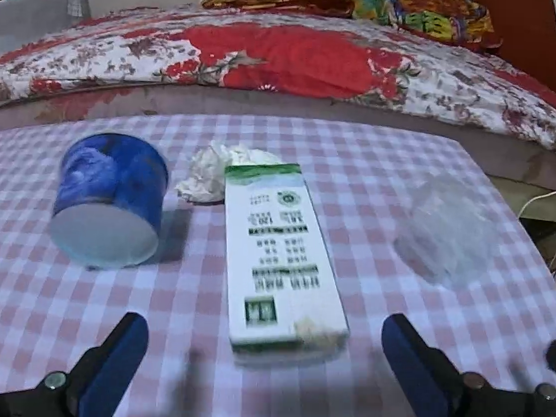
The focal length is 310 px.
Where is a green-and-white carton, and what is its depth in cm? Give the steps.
Position in the image: (278, 250)
Opposite edges: (225, 251), (326, 248)
Size in pixels = sqrt((326 - 225)**2 + (251 - 248)**2) = 101 px
Actual size ~ 5.2 cm
Distance = focal length * actual size / size in pixels = 310 * 5.2 / 101 = 16.0 cm
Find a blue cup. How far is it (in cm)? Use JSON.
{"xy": [108, 200], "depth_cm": 14.2}
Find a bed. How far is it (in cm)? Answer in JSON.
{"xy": [271, 55], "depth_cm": 35.6}
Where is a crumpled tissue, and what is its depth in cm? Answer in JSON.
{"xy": [215, 170], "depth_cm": 21.2}
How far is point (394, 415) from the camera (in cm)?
12.7
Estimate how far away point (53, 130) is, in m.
0.336
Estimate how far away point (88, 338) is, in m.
0.151
